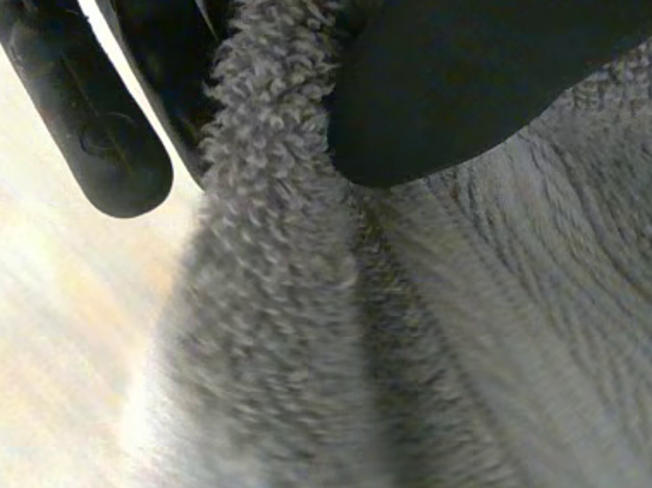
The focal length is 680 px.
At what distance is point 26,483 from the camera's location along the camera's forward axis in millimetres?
490

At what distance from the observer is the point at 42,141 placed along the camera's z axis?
1.655 ft

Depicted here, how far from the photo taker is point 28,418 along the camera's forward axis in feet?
1.620

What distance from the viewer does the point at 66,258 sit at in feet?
1.659

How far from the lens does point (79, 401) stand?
498mm

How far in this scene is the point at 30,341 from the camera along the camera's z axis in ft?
1.635

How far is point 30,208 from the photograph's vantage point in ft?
1.662

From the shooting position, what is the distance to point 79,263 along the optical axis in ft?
1.661

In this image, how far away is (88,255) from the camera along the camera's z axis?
19.97 inches
